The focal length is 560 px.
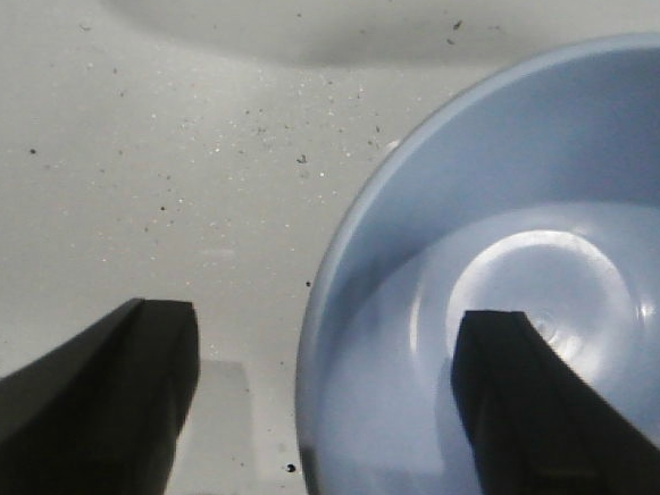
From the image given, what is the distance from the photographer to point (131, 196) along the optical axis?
16.1 centimetres

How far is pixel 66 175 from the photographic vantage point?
6.30 inches

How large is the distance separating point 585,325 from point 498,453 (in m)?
0.092

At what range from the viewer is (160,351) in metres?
0.093

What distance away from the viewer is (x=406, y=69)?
15.9 cm

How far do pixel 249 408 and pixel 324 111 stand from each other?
0.293ft

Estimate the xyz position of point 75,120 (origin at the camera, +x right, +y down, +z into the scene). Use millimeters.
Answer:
(-73, -36, 159)

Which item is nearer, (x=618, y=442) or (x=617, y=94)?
(x=618, y=442)

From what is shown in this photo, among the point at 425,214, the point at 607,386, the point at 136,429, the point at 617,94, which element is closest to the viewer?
the point at 136,429

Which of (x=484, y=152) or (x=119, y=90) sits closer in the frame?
(x=484, y=152)

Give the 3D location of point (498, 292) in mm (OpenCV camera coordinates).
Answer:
(49, 13, 163)

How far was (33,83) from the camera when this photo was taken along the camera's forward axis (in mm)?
158

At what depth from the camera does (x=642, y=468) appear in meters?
0.072

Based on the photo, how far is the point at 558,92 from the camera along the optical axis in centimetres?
11.6

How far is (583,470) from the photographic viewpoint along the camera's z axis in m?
0.073

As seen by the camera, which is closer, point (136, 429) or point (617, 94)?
point (136, 429)

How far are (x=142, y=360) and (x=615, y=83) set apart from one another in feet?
0.353

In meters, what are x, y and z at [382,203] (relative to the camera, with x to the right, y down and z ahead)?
(0.011, -0.009, 0.119)

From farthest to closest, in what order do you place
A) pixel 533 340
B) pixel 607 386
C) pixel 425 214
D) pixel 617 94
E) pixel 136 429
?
pixel 607 386 → pixel 425 214 → pixel 617 94 → pixel 533 340 → pixel 136 429

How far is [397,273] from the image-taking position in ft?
0.507

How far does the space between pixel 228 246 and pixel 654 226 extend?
12.0cm

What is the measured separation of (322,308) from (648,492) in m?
0.061

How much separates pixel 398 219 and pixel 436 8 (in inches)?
2.64
